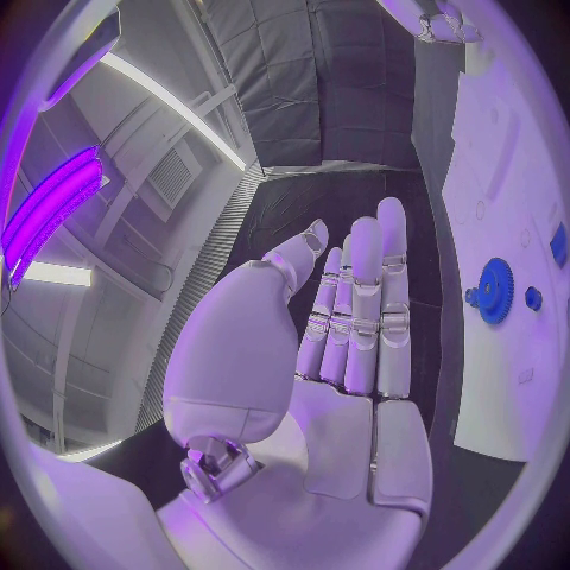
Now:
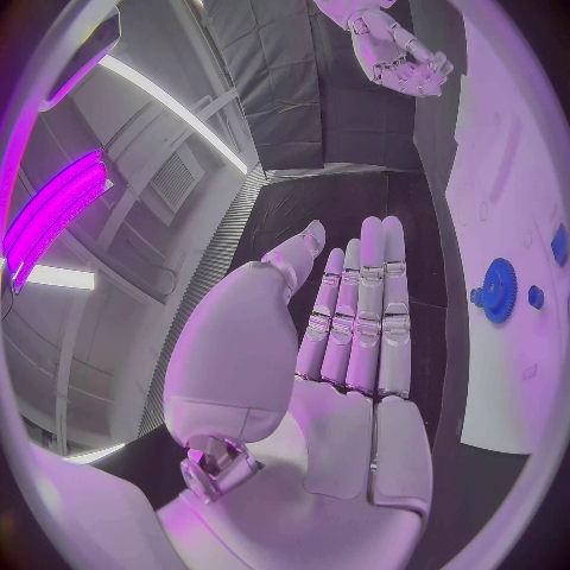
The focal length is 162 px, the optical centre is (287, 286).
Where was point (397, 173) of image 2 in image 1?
[395, 172]
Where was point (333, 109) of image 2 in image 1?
[331, 107]
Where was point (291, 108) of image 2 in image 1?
[289, 105]
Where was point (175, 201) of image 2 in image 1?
[172, 197]
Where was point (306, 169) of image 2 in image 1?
[304, 166]
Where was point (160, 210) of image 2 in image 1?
[158, 207]
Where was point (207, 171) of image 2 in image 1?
[204, 167]
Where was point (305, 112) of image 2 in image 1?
[304, 109]
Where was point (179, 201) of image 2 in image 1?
[177, 197]
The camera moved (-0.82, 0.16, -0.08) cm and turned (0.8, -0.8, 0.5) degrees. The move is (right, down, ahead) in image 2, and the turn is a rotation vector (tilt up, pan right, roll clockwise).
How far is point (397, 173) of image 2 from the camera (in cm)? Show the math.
Match in image 1: (395, 172)
Lens distortion: too large to triangulate
Depth ≈ 88.3 cm
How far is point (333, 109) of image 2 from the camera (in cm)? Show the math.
Match in image 1: (331, 107)
Lens distortion: too large to triangulate
Depth ≈ 77.9 cm
